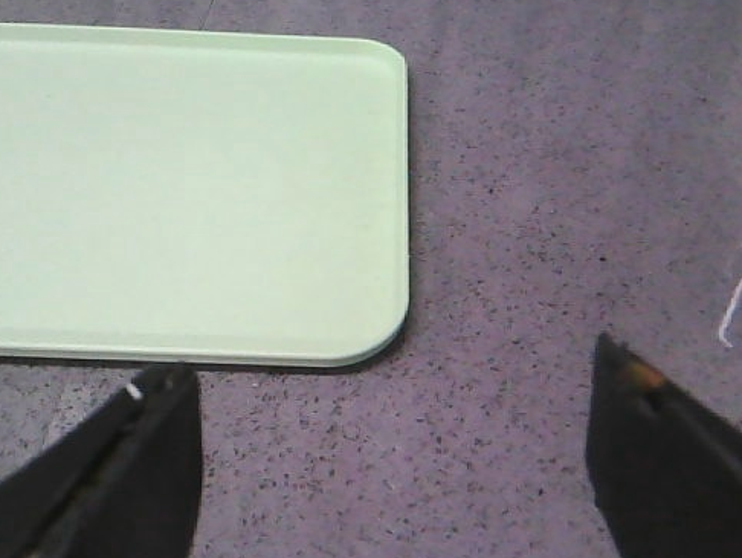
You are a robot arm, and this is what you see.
Q: what sideways move puts the gripper in line with the tray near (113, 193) (inches)?
A: left 5.4
Q: How far to go forward till I'm level with the tray (inches)?
A: 10.4
